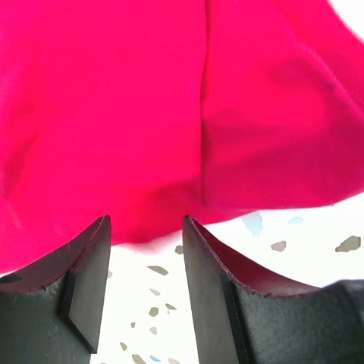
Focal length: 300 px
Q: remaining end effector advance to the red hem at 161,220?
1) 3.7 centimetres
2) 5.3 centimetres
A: 1
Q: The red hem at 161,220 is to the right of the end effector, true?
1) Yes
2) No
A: 1
